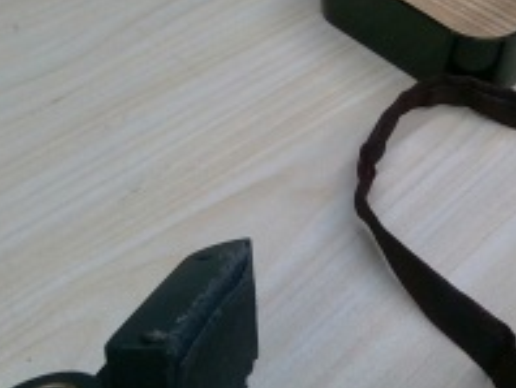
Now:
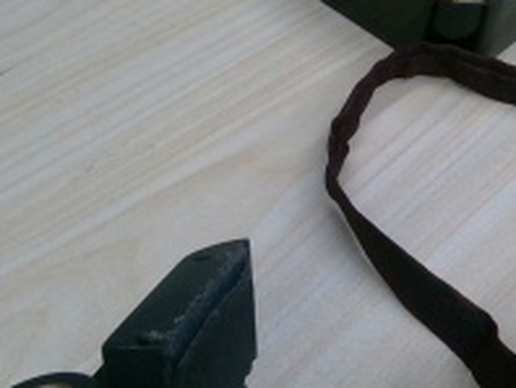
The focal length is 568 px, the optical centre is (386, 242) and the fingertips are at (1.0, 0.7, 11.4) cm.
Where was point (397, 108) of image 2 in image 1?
[420, 134]
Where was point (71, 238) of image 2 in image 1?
[121, 253]
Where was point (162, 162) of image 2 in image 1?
[203, 183]
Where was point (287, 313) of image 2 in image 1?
[320, 324]
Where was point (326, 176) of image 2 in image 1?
[356, 197]
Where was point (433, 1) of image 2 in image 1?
[455, 37]
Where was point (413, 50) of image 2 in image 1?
[434, 81]
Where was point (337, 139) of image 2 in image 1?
[365, 163]
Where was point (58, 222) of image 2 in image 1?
[109, 238]
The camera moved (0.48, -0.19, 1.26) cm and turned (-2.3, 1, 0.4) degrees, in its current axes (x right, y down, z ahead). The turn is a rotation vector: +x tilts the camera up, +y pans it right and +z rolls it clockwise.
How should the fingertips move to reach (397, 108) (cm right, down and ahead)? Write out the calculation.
Same point in image 1: (420, 134)
Lens distortion: small
Without the rotation = (420, 134) rotated by (2.3, -1, -0.4) degrees = (409, 110)
Shift in x = 409 - 397 = 12 px
Pixels from centre = 409 - 386 = 23 px
Depth = (focal length * move right - pixels from centre * move ahead) / shift = (568 * 0.48 - 23 * 1.26) / 12 = (272.64 - 28.98) / 12 = 243.66 / 12 = 20.3 cm
Right of the camera = (x - centre x) * depth / focal length = (397 - 386) * 20.3 / 568 = 0.4 cm
Down from the camera = (y - centre y) * depth / focal length = (108 - 242) * 20.3 / 568 = -4.8 cm
From the fingertips = (right, down, depth) - fingertips = (0.4, -4.8, 20.3) - (1.0, 0.7, 11.4) = (-0.6, -5.5, 8.9) cm
Between the fingers? no
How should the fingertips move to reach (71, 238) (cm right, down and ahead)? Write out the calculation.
Same point in image 1: (121, 253)
Lens distortion: small
Without the rotation = (121, 253) rotated by (2.3, -1, -0.4) degrees = (109, 232)
Shift in x = 109 - 71 = 38 px
Pixels from centre = 109 - 386 = -277 px
Depth = (focal length * move right - pixels from centre * move ahead) / shift = (568 * 0.48 - (-277) * 1.26) / 38 = (272.64 - (-349.02)) / 38 = 621.66 / 38 = 16.4 cm
Right of the camera = (x - centre x) * depth / focal length = (71 - 386) * 16.4 / 568 = -9.1 cm
Down from the camera = (y - centre y) * depth / focal length = (238 - 242) * 16.4 / 568 = -0.1 cm
From the fingertips = (right, down, depth) - fingertips = (-9.1, -0.1, 16.4) - (1.0, 0.7, 11.4) = (-10.1, -0.8, 5.0) cm
Between the fingers? no
